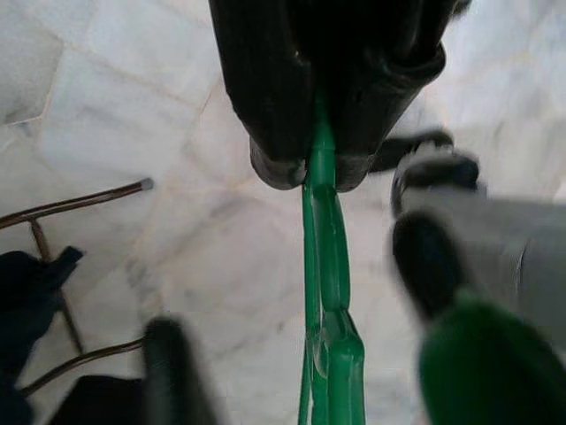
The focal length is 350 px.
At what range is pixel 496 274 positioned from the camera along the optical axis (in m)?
0.226

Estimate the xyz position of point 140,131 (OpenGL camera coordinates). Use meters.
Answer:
(-0.292, 0.174, -0.722)

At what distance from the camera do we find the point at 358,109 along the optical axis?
63mm

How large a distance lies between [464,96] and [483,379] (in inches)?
28.05

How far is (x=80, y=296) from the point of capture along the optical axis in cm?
88.5

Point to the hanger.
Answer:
[325, 293]

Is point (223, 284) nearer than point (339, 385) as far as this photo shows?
No

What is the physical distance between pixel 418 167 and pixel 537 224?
17.2 cm

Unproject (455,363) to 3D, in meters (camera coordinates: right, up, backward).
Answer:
(0.036, -0.031, -0.074)

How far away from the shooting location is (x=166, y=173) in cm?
75.0

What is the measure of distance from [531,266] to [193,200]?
66.2 centimetres

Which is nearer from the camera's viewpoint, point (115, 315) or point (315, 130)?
point (315, 130)

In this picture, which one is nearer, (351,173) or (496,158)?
(351,173)

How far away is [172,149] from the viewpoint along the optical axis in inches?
28.67

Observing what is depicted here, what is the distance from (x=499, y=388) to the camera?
6.5 cm

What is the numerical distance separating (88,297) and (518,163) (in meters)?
1.030

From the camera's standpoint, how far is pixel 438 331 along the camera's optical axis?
0.271ft

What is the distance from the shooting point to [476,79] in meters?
0.650
